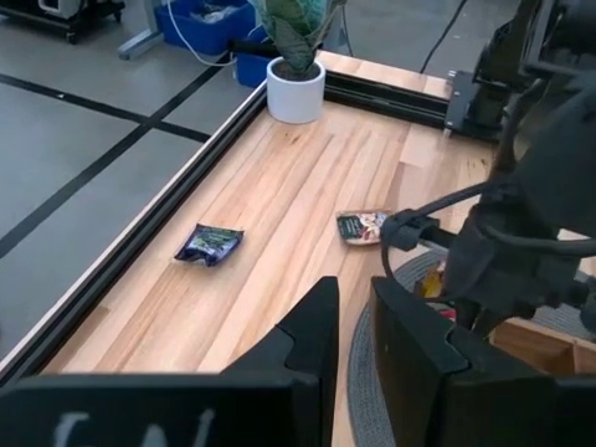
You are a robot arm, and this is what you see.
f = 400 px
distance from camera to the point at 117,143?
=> ~78.3 in
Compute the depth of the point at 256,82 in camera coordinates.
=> ~92.8 in
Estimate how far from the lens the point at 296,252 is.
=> ~19.3 in
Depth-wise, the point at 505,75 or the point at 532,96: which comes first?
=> The point at 532,96
